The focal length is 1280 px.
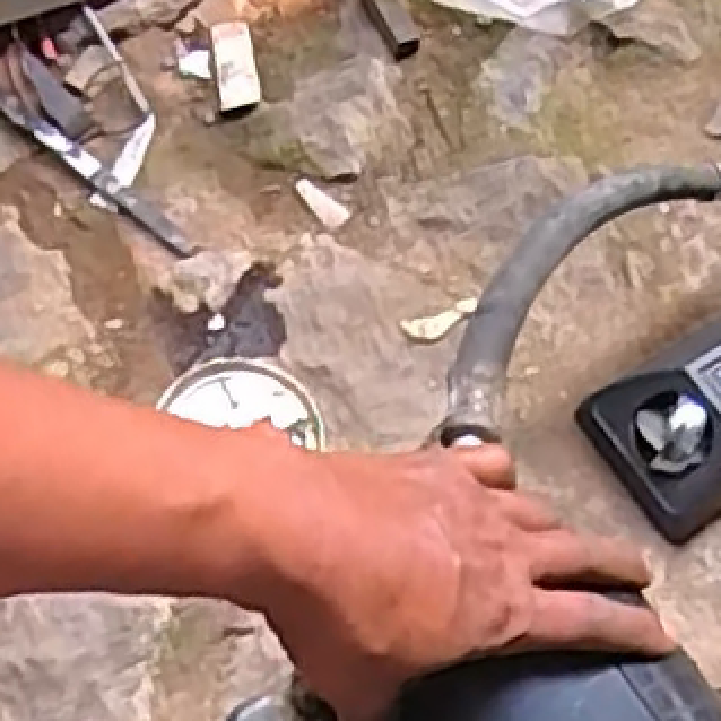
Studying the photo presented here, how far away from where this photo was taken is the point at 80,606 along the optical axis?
73.4cm

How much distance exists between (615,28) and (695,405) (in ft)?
1.097

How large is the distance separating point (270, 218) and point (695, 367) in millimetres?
300

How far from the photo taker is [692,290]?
870 mm

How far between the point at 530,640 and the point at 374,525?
3.06 inches

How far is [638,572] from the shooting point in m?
0.514

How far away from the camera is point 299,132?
0.894m

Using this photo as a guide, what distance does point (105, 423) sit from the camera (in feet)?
1.170

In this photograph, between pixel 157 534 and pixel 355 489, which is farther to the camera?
pixel 355 489

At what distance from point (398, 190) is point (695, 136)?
8.93 inches

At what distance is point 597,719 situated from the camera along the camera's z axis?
0.473 m

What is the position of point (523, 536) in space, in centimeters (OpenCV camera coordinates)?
(6.0, 6.4, 47.7)

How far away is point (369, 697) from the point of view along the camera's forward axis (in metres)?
0.443

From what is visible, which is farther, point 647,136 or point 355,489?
point 647,136

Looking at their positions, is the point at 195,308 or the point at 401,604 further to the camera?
the point at 195,308

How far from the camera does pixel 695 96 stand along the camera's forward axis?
93.9 cm

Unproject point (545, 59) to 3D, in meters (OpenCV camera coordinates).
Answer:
(0.137, -0.223, 0.931)

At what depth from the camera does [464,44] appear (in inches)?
37.20

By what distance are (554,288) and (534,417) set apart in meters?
0.097

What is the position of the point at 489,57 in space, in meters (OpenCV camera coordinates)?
(0.096, -0.226, 0.938)

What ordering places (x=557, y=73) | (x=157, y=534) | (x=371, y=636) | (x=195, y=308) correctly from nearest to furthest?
(x=157, y=534) → (x=371, y=636) → (x=195, y=308) → (x=557, y=73)

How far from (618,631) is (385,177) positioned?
47.7 centimetres

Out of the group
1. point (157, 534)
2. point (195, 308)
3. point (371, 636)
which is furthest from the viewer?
point (195, 308)
